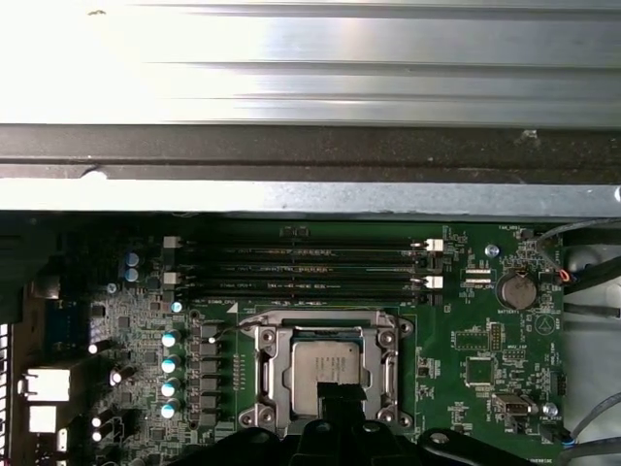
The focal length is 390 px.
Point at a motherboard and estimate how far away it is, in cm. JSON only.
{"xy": [218, 322], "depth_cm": 22.8}
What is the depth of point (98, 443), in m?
0.225
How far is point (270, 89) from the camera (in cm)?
25.4
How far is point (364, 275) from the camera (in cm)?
22.8
